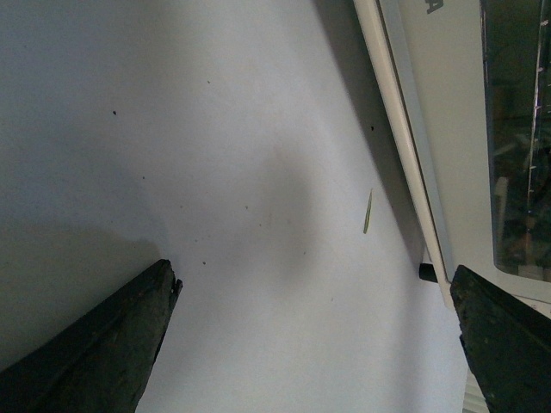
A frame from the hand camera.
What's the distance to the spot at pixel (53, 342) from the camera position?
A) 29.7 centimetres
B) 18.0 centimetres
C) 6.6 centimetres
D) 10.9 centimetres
C)
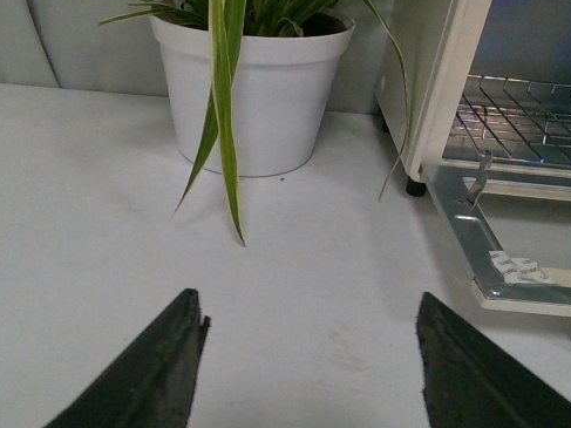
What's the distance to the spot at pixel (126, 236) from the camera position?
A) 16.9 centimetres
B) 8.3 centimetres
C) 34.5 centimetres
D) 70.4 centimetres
C)
